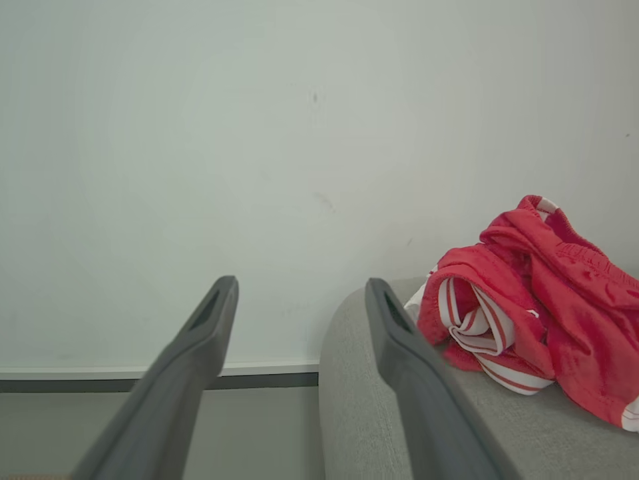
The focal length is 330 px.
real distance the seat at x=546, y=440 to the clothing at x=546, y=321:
91 millimetres.
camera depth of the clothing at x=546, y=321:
264 millimetres.
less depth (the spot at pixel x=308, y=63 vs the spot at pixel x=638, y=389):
The spot at pixel x=638, y=389.
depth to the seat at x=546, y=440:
232 millimetres.
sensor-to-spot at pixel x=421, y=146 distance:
558 millimetres.
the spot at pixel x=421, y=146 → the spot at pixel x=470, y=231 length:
189 millimetres.
